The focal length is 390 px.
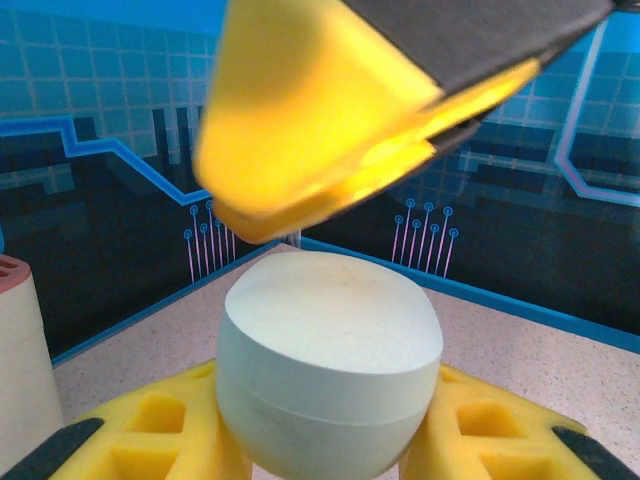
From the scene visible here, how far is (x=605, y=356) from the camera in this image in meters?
0.559

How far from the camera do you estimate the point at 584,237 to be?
621 mm

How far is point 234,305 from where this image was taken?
0.228 feet

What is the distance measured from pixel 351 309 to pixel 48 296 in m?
0.557

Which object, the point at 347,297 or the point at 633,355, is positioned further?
the point at 633,355

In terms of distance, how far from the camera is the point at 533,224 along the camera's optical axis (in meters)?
0.655

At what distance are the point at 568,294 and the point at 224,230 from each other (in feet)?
2.061

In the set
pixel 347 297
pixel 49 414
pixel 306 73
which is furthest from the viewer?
pixel 49 414

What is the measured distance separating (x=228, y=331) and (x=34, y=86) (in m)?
0.508

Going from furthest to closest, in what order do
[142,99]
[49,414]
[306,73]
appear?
[142,99] > [49,414] > [306,73]

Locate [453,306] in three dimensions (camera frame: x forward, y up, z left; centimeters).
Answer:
(66.3, -11.4, -22.8)

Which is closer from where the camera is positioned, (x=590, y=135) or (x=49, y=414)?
(x=49, y=414)

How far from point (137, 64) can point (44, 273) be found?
0.984ft

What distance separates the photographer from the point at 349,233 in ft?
2.821

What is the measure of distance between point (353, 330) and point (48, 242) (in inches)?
21.26

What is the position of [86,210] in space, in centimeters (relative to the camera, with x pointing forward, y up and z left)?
(51.4, 3.8, 31.0)

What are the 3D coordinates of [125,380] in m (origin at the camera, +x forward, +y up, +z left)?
(0.473, -0.173, 0.238)

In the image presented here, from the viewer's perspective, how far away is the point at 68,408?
430 millimetres

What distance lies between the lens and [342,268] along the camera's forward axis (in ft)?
0.280

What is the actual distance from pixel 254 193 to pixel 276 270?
2.3cm

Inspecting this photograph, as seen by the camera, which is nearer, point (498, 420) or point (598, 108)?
point (498, 420)

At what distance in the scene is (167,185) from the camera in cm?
61.6

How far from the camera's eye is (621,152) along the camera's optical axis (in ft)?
1.847
